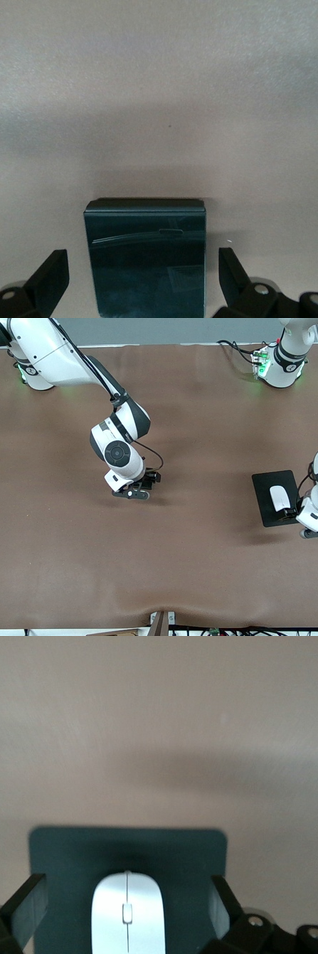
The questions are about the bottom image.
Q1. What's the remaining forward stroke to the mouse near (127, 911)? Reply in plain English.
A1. In the pointing direction, the distance still to close between the jaws and the mouse near (127, 911) is 0.044 m.

